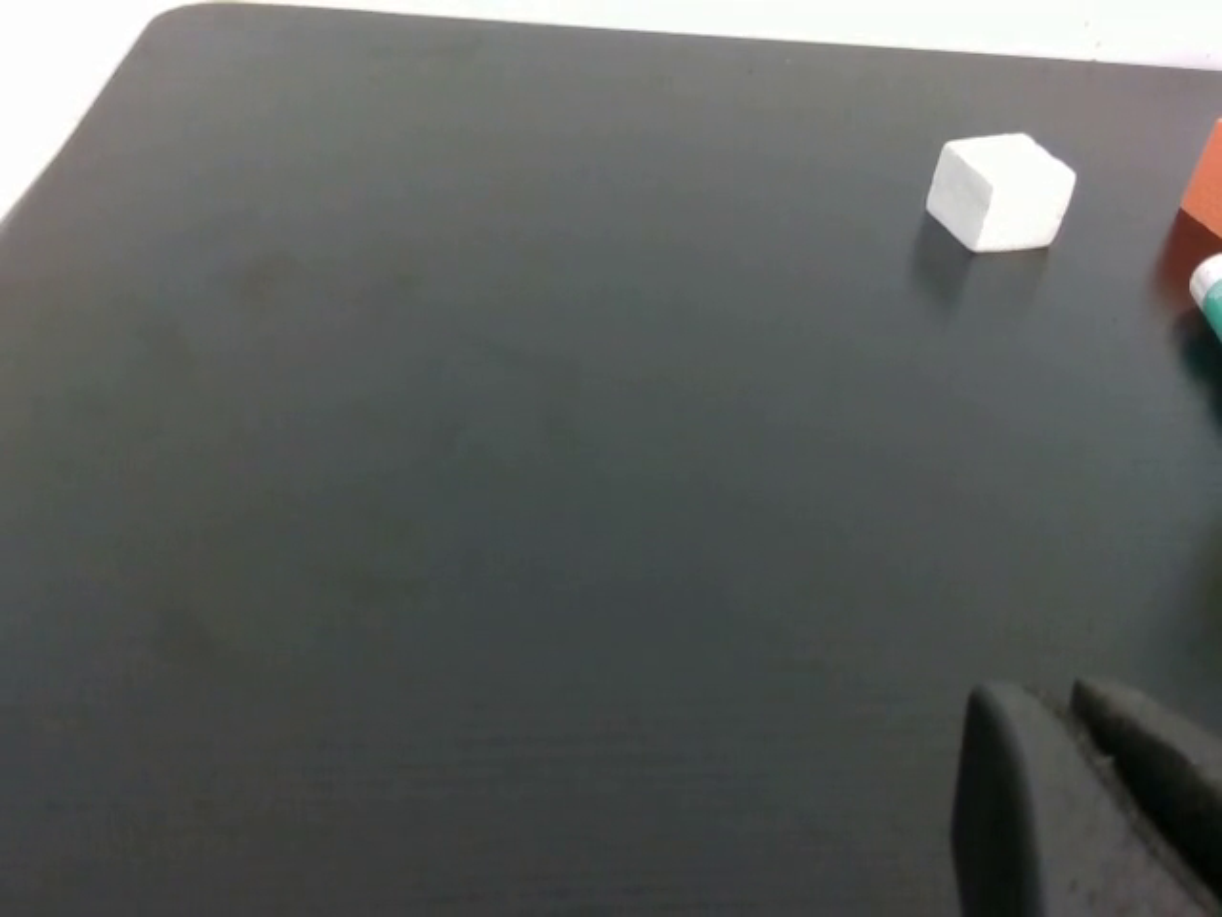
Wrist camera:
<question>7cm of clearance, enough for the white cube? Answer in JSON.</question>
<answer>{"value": true}</answer>
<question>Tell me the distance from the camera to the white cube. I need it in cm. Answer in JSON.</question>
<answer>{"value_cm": 39.9}</answer>
